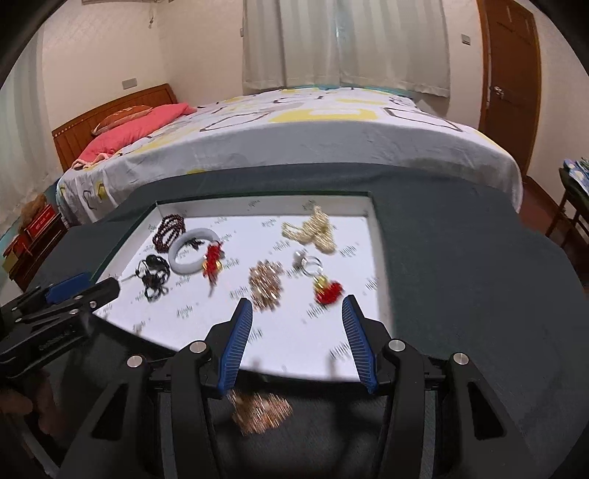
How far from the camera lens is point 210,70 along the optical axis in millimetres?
1467

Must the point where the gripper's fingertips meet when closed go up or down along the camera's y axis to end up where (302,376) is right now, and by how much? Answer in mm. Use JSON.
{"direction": "down", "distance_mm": 58}

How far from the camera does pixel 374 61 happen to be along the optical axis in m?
1.165

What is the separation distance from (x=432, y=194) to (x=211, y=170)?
1.615ft

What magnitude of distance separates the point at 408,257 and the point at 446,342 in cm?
10.4

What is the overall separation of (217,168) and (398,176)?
1.356 ft

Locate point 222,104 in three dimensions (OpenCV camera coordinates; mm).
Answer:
(-560, -1067, 1373)

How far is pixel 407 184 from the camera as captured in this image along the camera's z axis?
358mm

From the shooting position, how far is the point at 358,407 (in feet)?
0.409

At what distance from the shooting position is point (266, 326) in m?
0.181

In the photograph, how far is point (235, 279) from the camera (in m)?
0.222

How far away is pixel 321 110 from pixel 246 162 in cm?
25.6

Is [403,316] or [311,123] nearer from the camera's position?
[403,316]

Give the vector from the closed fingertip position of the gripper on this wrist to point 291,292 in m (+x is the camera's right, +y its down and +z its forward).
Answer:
(-0.006, 0.005, 0.076)

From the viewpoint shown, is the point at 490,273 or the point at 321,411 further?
the point at 490,273

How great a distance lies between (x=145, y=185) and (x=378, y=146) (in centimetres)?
62.4

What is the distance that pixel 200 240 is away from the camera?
0.272 metres

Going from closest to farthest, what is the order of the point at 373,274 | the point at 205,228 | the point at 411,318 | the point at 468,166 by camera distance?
1. the point at 411,318
2. the point at 373,274
3. the point at 205,228
4. the point at 468,166

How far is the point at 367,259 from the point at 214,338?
17.7cm

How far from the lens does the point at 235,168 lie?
500 mm

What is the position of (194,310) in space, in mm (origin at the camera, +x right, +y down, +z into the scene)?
(-100, 62, 197)

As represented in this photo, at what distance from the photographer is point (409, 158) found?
1.318ft

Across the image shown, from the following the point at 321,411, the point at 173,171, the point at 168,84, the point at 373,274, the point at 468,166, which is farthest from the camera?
the point at 168,84

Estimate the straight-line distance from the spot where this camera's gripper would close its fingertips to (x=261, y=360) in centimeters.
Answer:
6.6

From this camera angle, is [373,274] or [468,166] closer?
[373,274]

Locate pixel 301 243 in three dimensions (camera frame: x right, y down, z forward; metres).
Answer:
(0.005, -0.004, 0.251)

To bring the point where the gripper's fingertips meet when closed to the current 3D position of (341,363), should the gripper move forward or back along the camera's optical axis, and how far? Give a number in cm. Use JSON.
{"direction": "forward", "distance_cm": 2.1}
